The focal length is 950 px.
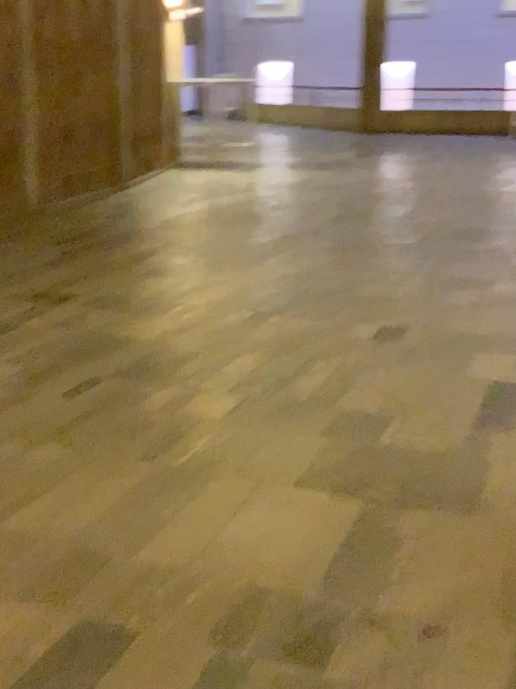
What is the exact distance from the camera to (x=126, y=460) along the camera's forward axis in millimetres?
3344

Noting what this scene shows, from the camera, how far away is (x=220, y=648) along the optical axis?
2.34m

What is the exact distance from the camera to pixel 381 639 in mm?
2372

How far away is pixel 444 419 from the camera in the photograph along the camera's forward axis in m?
3.76

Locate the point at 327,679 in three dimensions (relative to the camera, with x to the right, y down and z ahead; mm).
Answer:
(155, 746, 2226)

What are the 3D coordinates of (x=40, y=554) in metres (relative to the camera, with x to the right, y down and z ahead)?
(-0.60, 0.58, 2.72)

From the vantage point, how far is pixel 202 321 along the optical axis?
195 inches

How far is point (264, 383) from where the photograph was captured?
413 cm

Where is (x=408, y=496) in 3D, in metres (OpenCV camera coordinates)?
(0.48, 0.48, 3.11)

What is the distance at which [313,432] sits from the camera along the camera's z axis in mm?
3603

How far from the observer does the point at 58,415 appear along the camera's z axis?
12.2ft

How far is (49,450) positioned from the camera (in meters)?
3.41
